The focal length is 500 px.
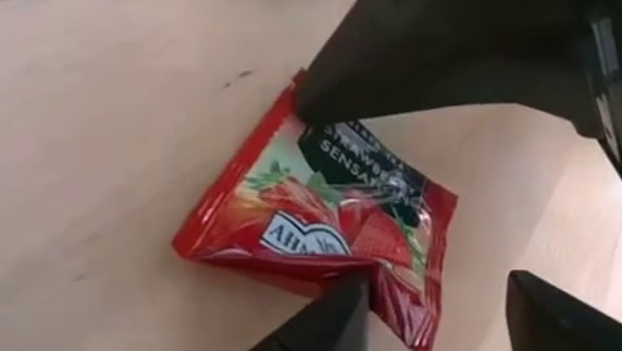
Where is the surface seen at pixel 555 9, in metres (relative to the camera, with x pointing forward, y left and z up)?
(0.113, -0.057, 0.039)

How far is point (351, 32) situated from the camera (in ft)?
0.450

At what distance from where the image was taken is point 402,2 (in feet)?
0.423

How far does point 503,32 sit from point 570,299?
0.070 meters

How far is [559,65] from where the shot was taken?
0.406 ft

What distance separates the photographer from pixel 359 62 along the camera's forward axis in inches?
5.39

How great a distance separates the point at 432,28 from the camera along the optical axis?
0.129m

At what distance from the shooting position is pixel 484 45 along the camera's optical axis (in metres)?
0.126

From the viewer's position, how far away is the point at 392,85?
141 mm

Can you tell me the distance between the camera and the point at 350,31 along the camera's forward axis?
0.138 m

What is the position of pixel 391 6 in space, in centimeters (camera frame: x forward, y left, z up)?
(13.1, -2.1, 4.4)

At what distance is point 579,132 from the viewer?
0.453 ft

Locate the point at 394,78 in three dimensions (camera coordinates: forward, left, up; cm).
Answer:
(13.9, -2.4, 2.7)
